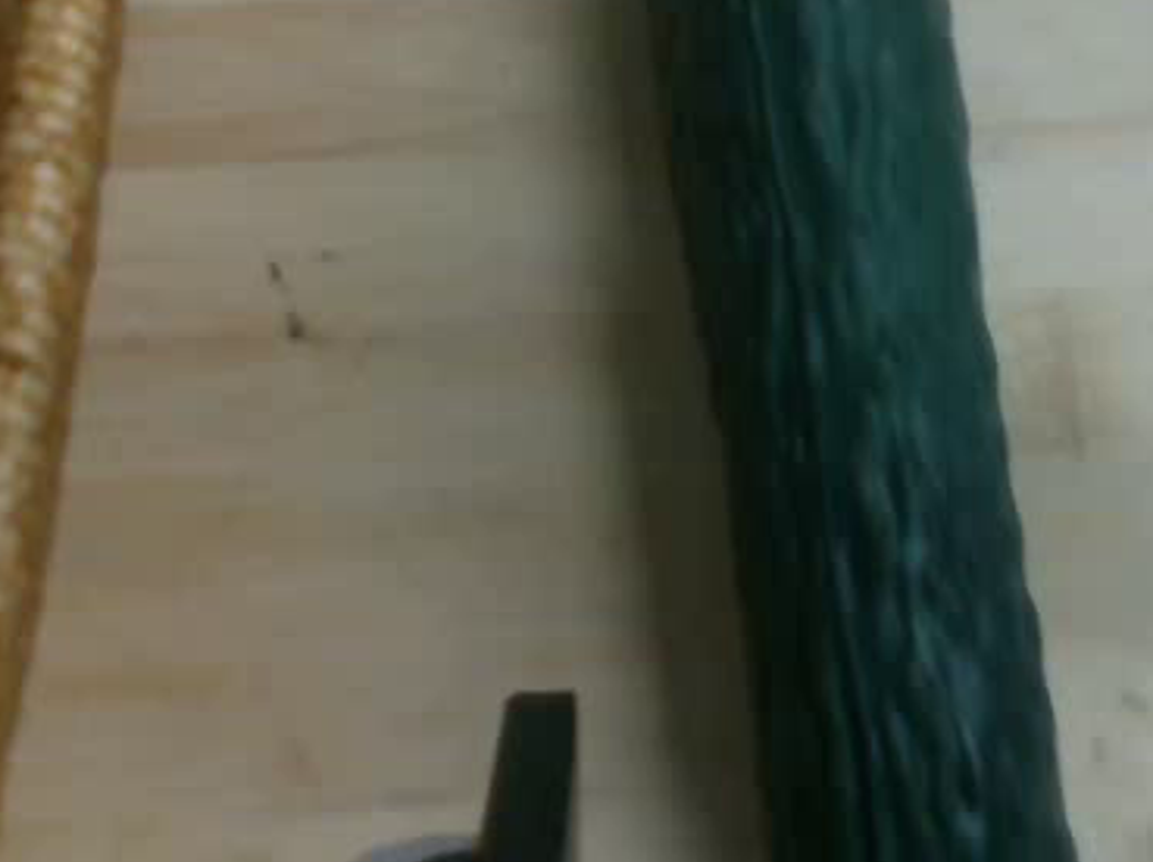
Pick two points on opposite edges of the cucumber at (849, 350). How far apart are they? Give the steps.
True span ≈ 3.4 cm
Edge pixels: (711, 371), (989, 330)
Span in pixels = √((989 - 711)² + (371 - 330)²) = 281 px
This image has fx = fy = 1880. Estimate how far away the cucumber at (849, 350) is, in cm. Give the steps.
Distance = focal length × true span / span in pixels = 1880 × 3.4 / 281 = 22.7 cm
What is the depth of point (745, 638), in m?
0.233
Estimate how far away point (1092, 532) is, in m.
0.256
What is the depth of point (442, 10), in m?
0.270
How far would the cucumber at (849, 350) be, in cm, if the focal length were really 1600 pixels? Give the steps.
Distance = focal length × true span / span in pixels = 1600 × 3.4 / 281 = 19.4 cm
